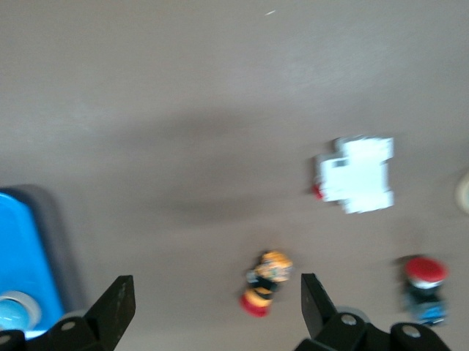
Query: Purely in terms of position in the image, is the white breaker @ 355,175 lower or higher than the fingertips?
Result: Higher.
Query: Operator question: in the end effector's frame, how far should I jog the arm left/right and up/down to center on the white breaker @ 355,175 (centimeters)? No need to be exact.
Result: 13 centimeters right / 5 centimeters up.
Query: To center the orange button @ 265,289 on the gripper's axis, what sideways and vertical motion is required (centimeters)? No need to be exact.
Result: 5 centimeters right / 10 centimeters down.
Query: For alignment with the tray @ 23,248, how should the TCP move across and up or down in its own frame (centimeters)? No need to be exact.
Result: 28 centimeters left / 6 centimeters down.
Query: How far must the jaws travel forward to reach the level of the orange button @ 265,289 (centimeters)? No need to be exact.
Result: About 17 centimeters.
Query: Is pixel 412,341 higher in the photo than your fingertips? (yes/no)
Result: No.
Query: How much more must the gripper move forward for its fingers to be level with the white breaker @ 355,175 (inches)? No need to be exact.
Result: About 5 inches.
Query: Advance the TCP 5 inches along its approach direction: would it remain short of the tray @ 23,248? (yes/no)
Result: Yes.
